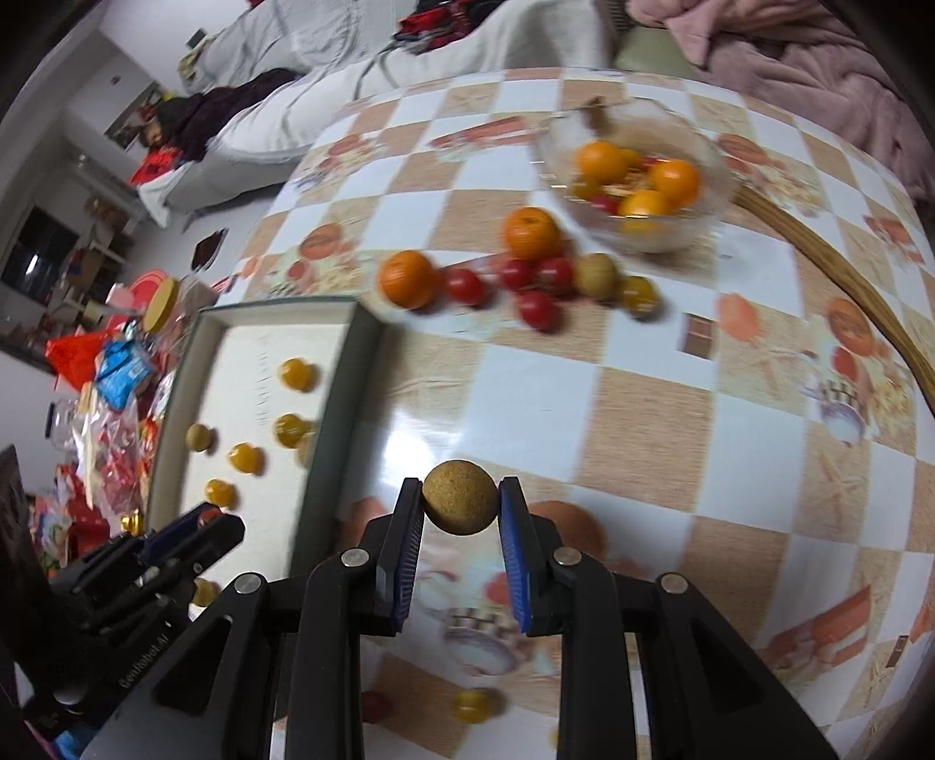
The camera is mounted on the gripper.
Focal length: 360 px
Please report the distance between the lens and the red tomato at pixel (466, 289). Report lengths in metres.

0.201 m

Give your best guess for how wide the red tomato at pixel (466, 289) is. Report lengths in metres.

0.023 m

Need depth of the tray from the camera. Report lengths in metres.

0.269 m

